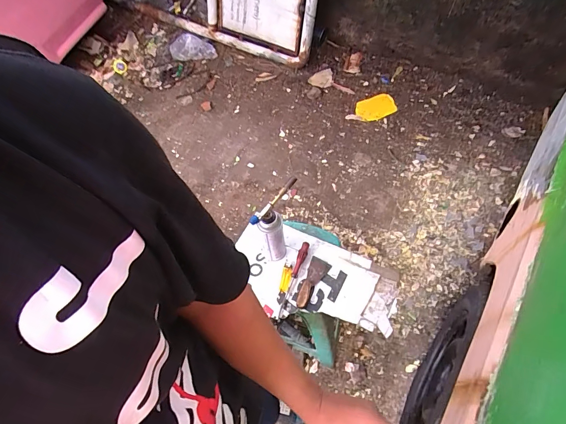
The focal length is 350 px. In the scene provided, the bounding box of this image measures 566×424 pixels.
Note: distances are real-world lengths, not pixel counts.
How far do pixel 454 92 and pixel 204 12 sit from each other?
57.50 inches

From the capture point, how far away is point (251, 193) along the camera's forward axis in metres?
1.58

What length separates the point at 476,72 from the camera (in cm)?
170.8

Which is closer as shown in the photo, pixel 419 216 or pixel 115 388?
pixel 115 388

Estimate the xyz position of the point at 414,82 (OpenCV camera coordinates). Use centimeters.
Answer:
(66.5, -65.5, 175.8)

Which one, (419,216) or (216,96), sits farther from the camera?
(216,96)

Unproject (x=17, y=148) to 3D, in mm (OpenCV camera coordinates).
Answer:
(-127, -30, 166)

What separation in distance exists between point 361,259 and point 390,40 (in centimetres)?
135.6

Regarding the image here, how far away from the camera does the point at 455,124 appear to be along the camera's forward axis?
5.355 feet

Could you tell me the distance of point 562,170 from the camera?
2.121 feet

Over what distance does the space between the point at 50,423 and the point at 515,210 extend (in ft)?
3.18

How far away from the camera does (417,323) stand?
1.25m

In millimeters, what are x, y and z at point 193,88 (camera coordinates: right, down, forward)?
(-471, -652, 1839)

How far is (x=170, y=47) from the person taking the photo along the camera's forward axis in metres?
2.00

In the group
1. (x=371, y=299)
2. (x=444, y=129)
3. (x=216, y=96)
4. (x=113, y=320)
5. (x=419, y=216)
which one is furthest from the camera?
(x=216, y=96)

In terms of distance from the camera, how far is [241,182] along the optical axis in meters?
1.58

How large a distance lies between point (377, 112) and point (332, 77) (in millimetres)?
325

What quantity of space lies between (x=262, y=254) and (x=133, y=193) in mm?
756

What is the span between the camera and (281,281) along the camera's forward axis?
93.1 centimetres

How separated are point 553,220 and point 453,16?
1.35 metres

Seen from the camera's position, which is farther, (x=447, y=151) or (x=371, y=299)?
(x=447, y=151)

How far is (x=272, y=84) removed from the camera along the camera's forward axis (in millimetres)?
1841

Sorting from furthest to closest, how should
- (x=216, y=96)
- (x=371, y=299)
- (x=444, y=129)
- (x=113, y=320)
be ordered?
(x=216, y=96) → (x=444, y=129) → (x=371, y=299) → (x=113, y=320)
